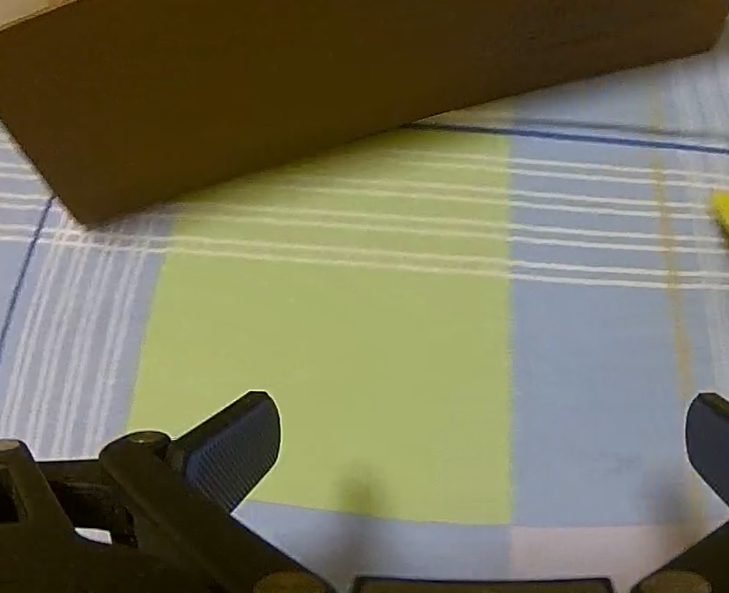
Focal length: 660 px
**Question:** From where the camera stands, is the surface at (639, 463) or the surface at (210, 525) closer?
**Answer:** The surface at (210, 525)

**Question:** From where the camera stands, is the surface at (622, 255) or the surface at (69, 74) closer?
**Answer:** The surface at (69, 74)

**Question:** From where the camera stands, is the surface at (581, 423) or the surface at (460, 214) closer?
**Answer:** The surface at (581, 423)

**Question:** How far off is the surface at (639, 463) from the surface at (622, 255)? Report lengths in cm.
**Answer:** 8.9 centimeters

**Question:** what is distance of the surface at (430, 281) to the camera
Report lengths in cm.
**Answer:** 26.4 centimeters

**Question:** How much distance lies between the surface at (430, 281) and the surface at (69, 74), point to point? Report lengths in cm.
**Answer:** 15.9 centimeters

